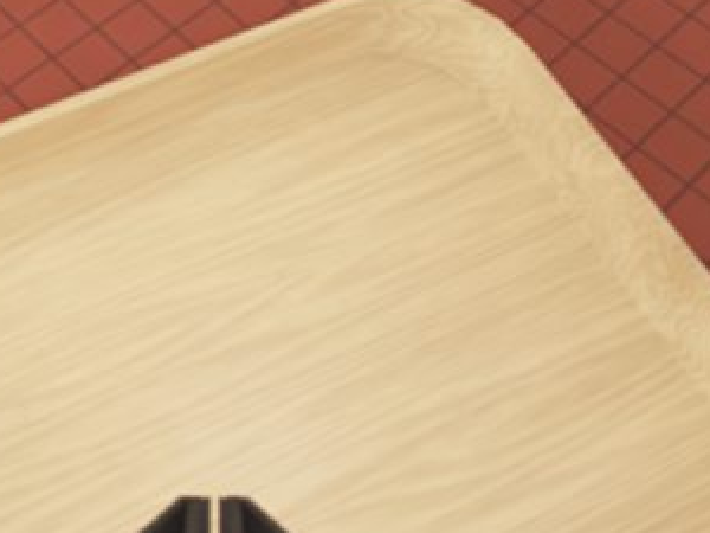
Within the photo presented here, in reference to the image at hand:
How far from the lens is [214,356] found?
0.765 feet

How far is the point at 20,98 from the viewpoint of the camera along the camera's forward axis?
0.262 metres

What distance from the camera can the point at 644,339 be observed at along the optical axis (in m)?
0.255

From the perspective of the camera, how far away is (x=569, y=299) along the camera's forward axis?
25.7cm

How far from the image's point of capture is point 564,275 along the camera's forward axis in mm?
259

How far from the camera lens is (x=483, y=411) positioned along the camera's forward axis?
239 mm

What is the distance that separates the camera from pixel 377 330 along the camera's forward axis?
0.244 metres

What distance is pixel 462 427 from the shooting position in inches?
9.29

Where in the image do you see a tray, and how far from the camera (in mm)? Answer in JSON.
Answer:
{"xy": [282, 344], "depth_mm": 238}

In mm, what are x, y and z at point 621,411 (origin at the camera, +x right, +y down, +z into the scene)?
(68, 38, 245)
